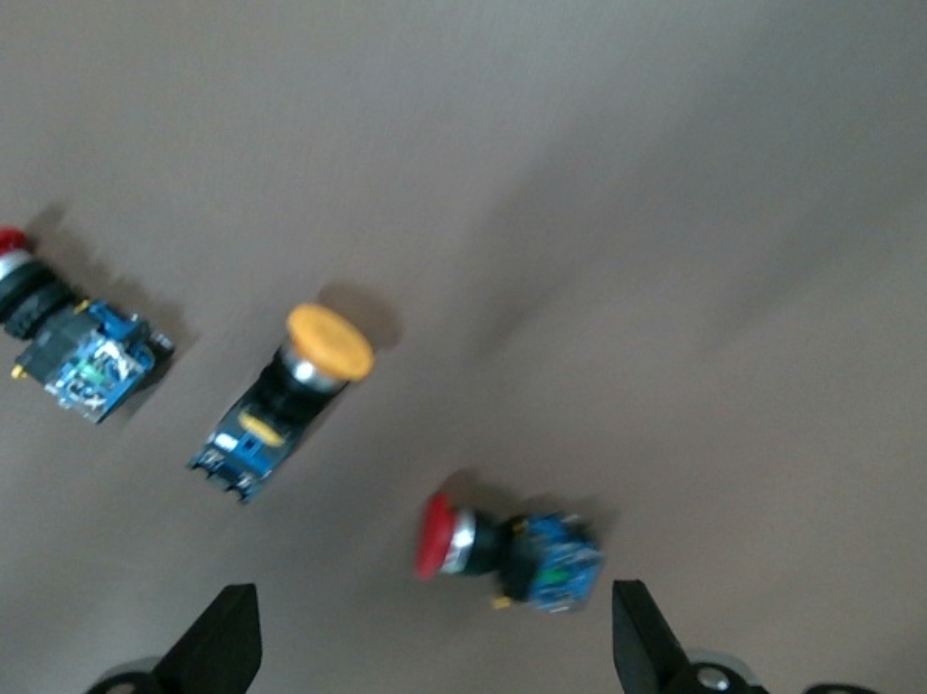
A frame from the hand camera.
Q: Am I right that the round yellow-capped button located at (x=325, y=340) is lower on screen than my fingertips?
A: no
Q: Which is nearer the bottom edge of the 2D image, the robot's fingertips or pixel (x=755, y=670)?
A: pixel (x=755, y=670)
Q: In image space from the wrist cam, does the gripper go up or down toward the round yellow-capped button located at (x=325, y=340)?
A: up
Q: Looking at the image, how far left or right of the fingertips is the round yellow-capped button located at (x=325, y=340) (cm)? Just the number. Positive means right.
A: -4.5
